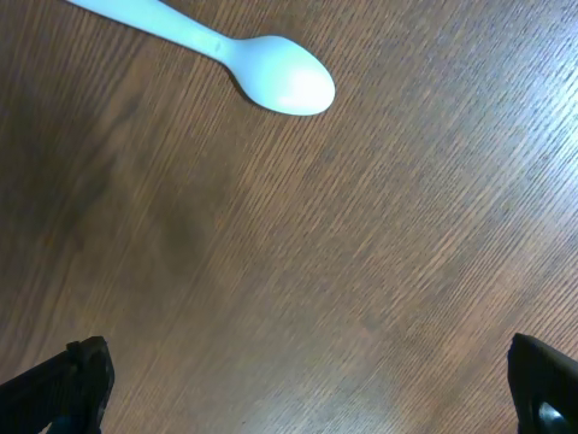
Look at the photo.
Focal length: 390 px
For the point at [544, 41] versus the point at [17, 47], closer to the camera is the point at [544, 41].
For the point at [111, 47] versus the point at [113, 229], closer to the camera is the point at [111, 47].
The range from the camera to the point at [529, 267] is 8.2 inches.
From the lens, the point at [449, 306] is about 8.8 inches away.
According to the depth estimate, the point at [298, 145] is 8.2 inches from the camera.
